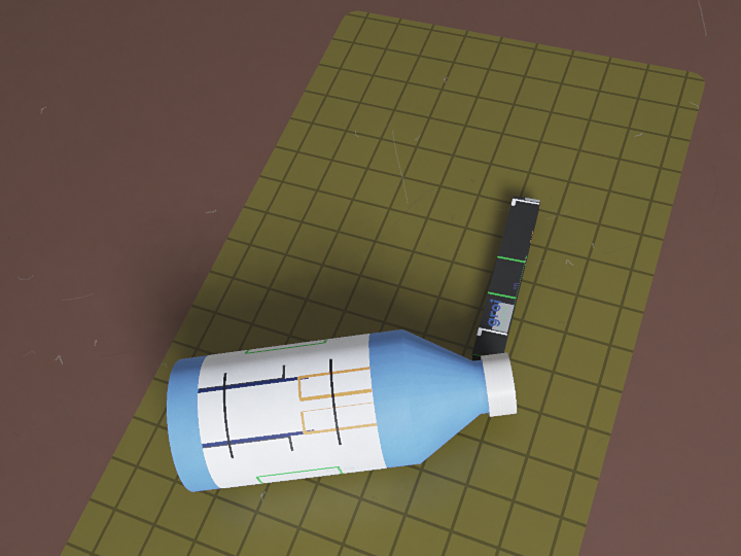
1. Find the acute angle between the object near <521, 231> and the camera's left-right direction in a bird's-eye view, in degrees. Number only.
73
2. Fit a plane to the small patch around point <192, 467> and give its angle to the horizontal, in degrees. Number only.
60
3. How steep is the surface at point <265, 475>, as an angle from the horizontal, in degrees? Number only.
83
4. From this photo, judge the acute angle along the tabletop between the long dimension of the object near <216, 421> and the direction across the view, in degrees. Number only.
5
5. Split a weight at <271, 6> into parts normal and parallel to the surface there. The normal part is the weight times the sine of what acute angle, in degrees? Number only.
90
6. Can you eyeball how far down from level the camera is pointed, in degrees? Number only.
60
